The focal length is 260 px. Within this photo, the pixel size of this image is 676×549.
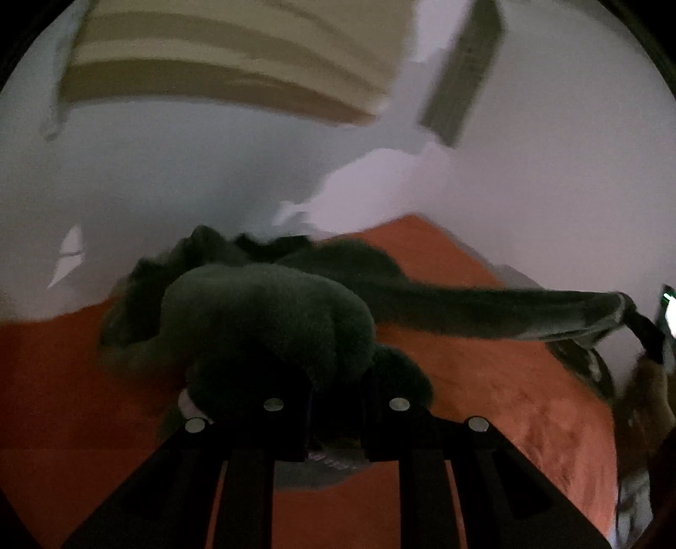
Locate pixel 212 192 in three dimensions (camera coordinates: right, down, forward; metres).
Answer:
(-0.222, -0.164, 0.402)

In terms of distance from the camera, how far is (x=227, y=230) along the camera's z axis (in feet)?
1.598

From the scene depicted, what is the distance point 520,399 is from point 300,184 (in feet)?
2.572

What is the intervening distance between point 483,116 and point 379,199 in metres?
0.788

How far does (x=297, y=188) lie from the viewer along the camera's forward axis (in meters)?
0.570

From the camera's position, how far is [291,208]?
600mm

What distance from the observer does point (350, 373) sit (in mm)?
98

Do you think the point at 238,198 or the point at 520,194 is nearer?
the point at 238,198

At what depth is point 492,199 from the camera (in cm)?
110.5

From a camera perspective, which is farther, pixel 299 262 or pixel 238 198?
pixel 238 198

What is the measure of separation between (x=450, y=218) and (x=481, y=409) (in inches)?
42.10

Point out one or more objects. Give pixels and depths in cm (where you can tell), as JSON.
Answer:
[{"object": "dark grey fleecy garment", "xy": [270, 320]}, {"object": "orange bedspread", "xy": [507, 388], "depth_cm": 52.9}]

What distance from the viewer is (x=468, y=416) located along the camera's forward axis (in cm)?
42.8

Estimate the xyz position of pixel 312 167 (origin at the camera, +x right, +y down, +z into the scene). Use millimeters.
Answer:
(-59, -274, 563)

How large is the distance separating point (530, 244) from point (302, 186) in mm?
1174

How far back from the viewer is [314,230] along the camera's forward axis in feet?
2.411

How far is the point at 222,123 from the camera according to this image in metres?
0.329

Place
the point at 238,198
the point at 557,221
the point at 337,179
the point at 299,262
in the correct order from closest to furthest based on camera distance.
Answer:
the point at 299,262
the point at 238,198
the point at 337,179
the point at 557,221
